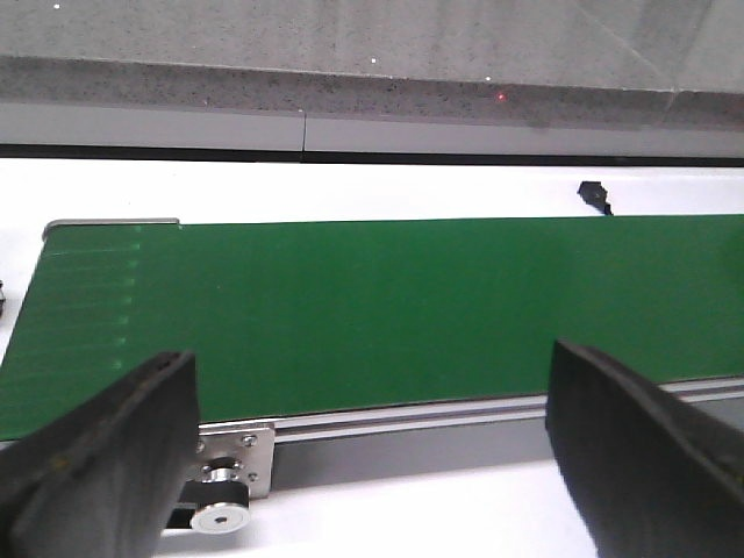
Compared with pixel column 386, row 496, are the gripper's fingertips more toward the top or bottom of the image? Top
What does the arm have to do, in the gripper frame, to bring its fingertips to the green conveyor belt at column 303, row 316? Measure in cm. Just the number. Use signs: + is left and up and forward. (3.7, -8.0, 20.5)
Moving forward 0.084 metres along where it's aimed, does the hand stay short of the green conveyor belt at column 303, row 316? Yes
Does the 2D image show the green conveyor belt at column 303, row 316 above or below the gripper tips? Above
